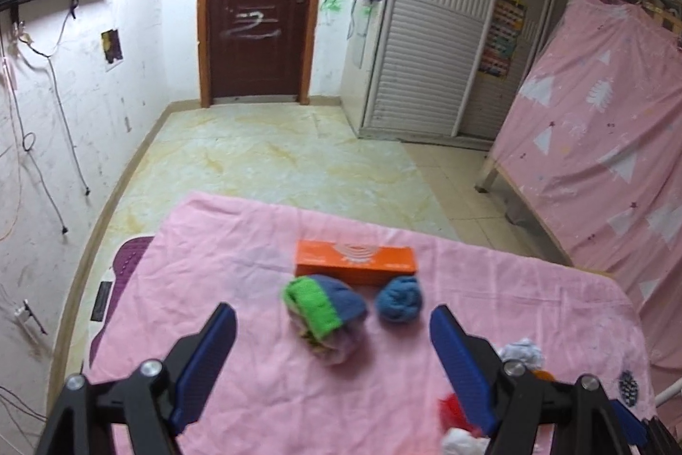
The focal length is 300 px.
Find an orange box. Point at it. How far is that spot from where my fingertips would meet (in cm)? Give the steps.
Where the fingertips would meet: pixel (331, 313), depth ≈ 13.1 cm
Orange box: pixel (361, 265), depth ≈ 21.5 cm
Forward = object depth − fingertip depth = 21.5 − 13.1 = 8.4 cm
Right of the fingertips ≈ 2.1 cm
Down from the fingertips ≈ -1.4 cm
Straight-line distance = √(forward² + right² + down²) = √(8.4² + 2.1² + (-1.4)²) = 8.8 cm
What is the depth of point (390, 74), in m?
1.638
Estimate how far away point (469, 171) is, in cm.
189.9
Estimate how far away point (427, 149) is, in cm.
201.1
